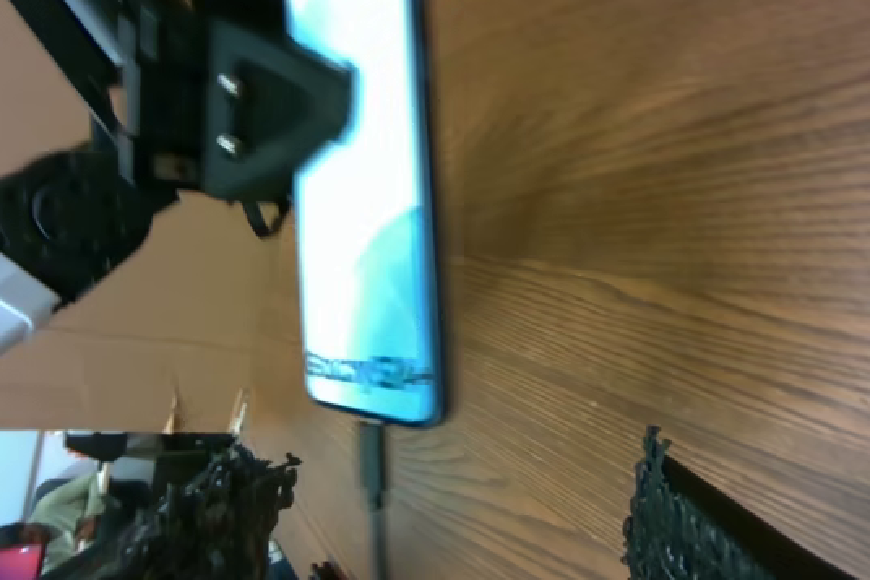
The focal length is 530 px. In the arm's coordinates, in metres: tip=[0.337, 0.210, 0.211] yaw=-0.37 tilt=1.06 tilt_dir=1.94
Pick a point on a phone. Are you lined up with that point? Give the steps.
Phone: at (364, 208)
Going straight down, the gripper lands at: (843, 452)
Offset right in the image ≈ -0.047 m
Offset up in the image ≈ 0.070 m
Image right, in the arm's axes = (cos(yaw), sin(yaw)) = (cos(-0.37), sin(-0.37)) = (0.932, -0.362)
Image up, in the arm's axes = (-sin(yaw), cos(yaw)) = (0.362, 0.932)
Move = offset right × image right + offset up × image up = -0.047 × (0.932, -0.362) + 0.070 × (0.362, 0.932) = (-0.018, 0.082) m
New position = tip + move = (0.337, 0.210) + (-0.018, 0.082) = (0.319, 0.292) m
Distance to move = √((-0.018)² + 0.082²) = 0.084 m
Lined up (within 0.02 m)? 0.084 ≥ 0.02, so no
